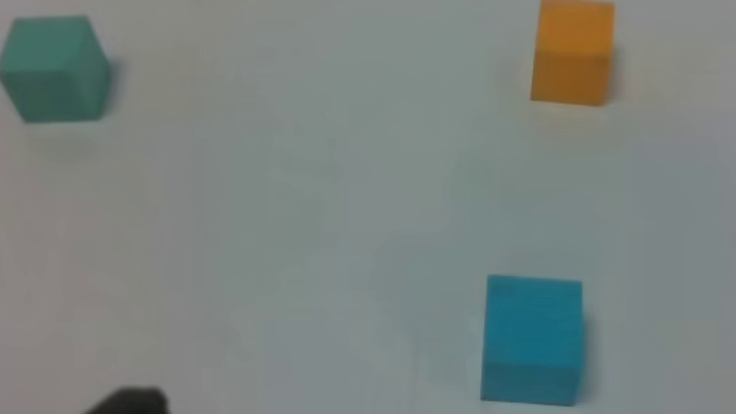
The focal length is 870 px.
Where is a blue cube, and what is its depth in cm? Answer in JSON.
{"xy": [531, 339], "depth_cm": 36.1}
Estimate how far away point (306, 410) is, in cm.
38.4
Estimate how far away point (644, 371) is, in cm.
39.3
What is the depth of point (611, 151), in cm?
47.2
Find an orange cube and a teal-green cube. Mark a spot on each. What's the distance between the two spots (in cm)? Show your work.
Orange cube: at (574, 51), depth ~ 46.2 cm
Teal-green cube: at (55, 68), depth ~ 45.8 cm
Difference across the image ~ 27.0 cm
Depth difference = 46.2 - 45.8 = 0.4 cm
Total distance = sqrt(difference across the image**2 + depth difference**2) = sqrt(27.0**2 + 0.4**2) = 27.0 cm
